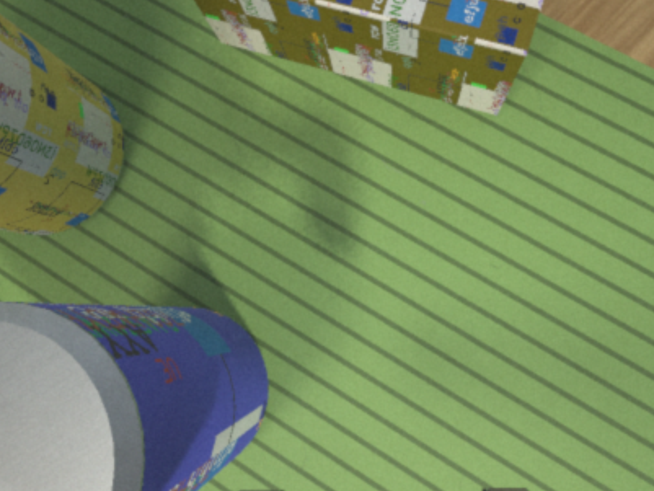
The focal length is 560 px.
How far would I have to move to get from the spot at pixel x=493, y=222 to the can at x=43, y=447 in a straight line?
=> 17.6 centimetres
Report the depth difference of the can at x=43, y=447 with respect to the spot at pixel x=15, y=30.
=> -7.6 centimetres
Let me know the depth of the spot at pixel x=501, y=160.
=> 23.1 centimetres
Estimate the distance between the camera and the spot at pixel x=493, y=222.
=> 22.8 centimetres
